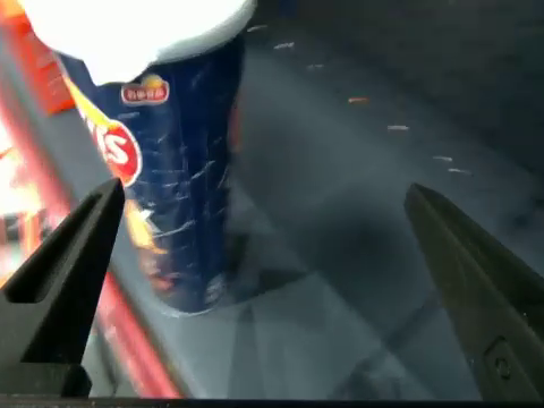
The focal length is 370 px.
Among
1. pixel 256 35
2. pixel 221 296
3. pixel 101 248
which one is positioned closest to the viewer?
pixel 101 248

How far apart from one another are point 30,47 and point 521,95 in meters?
0.424

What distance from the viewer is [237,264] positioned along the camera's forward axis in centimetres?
29.6

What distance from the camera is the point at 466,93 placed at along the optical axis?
0.338 meters

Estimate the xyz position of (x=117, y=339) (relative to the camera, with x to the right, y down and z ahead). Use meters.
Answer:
(-0.114, 0.099, 0.261)

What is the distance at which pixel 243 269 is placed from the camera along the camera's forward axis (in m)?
0.294

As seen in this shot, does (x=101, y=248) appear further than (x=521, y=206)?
No

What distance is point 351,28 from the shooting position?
378mm

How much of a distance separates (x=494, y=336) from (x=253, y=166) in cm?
29.5

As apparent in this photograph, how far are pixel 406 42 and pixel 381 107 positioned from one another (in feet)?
0.214

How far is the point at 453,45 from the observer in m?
0.325

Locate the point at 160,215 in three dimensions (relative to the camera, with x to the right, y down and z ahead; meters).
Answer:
(-0.055, 0.006, 0.178)

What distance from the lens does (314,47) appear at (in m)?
0.417

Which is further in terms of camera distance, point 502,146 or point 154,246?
point 502,146

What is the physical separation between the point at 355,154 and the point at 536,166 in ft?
0.487

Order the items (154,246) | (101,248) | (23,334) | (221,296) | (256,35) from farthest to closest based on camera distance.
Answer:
1. (256,35)
2. (221,296)
3. (154,246)
4. (101,248)
5. (23,334)

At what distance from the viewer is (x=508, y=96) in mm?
317

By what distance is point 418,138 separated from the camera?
376 millimetres

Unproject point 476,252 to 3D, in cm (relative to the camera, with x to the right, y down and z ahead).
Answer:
(4.8, 1.1, 9.2)

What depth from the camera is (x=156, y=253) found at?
0.668 feet

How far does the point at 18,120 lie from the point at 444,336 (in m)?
0.447

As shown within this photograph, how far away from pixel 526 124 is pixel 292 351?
0.262 m

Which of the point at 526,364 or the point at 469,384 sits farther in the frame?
the point at 469,384
